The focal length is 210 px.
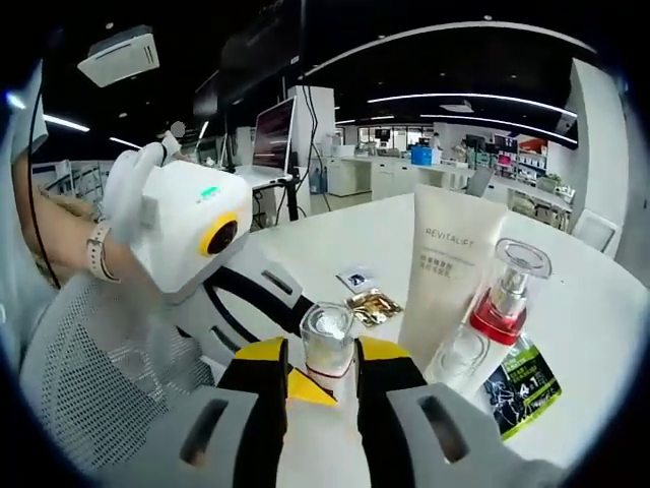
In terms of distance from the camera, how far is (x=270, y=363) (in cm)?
7.8

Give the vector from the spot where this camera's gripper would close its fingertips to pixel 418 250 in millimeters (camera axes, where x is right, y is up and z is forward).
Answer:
(50, 51, 0)

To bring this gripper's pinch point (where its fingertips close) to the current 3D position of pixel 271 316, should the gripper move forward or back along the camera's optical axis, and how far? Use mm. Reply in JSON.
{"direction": "forward", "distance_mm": 25}

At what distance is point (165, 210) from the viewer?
0.247 feet

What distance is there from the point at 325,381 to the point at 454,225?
12.6cm

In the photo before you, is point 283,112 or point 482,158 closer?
point 283,112

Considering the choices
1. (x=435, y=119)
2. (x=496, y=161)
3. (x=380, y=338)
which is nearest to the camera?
(x=380, y=338)

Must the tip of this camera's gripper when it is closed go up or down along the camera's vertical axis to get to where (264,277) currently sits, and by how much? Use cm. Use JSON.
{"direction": "up", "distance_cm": 3.1}

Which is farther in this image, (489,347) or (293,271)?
(293,271)

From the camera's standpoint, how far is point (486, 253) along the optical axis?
94 mm

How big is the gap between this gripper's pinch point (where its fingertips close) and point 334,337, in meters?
0.021

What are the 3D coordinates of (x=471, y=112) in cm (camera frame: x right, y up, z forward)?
(371.5, 327.4, 360.1)

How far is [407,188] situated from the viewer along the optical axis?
2.529 m

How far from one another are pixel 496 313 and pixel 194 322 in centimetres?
17.6

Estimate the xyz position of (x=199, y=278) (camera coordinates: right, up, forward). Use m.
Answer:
(-0.073, -0.020, 0.112)

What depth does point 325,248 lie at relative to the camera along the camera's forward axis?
459 mm

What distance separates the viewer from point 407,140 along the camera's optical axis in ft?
15.488

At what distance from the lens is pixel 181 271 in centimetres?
8.9

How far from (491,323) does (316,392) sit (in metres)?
0.116

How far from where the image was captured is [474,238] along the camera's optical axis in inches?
3.84

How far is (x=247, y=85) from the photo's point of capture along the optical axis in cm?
51.4

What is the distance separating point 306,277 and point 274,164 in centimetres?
41.8

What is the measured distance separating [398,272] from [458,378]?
0.934ft

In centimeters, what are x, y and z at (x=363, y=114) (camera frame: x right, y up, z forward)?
(104.3, 332.8, 472.5)

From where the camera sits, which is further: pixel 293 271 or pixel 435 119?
pixel 435 119

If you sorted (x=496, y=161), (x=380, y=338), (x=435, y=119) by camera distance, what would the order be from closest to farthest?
1. (x=380, y=338)
2. (x=496, y=161)
3. (x=435, y=119)

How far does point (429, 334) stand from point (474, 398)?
0.253 feet
